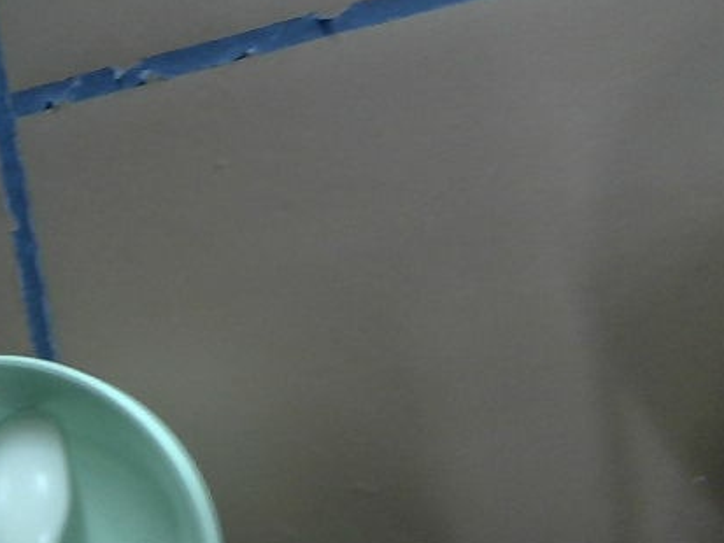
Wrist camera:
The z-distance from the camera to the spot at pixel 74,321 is 298 millimeters.
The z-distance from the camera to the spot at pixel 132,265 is 298 millimeters.
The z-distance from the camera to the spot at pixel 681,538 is 280 millimeters.
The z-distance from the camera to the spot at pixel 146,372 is 295 millimeters.
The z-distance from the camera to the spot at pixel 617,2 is 294 millimeters.
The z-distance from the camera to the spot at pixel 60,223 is 300 millimeters.
